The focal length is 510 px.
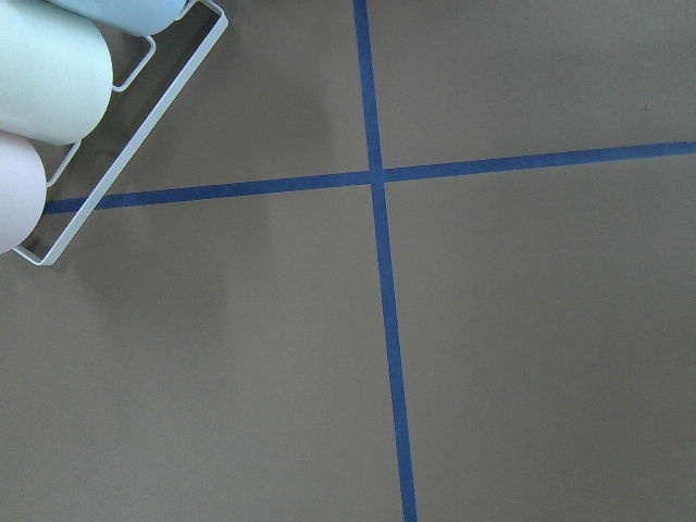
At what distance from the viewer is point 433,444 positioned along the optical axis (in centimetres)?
36.8

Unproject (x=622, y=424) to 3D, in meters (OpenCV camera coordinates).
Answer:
(0.201, 0.118, 0.370)

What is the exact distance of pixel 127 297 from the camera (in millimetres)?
368

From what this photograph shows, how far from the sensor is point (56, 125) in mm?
276

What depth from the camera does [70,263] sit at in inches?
14.50

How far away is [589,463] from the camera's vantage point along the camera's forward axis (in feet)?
1.211

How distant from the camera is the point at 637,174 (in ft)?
1.228

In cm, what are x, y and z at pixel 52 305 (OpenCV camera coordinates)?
(-21.5, 3.0, 36.8)

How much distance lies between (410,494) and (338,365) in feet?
0.349

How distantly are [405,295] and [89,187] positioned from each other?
9.57 inches

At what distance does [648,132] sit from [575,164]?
60 mm

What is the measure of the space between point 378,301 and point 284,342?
7.5 cm

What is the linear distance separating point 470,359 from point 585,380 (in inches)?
3.39

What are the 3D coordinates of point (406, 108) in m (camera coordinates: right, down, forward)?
(0.043, -0.115, 0.374)

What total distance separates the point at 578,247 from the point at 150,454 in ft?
1.137

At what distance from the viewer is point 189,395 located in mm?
367

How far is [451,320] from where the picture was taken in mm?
371

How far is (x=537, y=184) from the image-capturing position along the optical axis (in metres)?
0.373
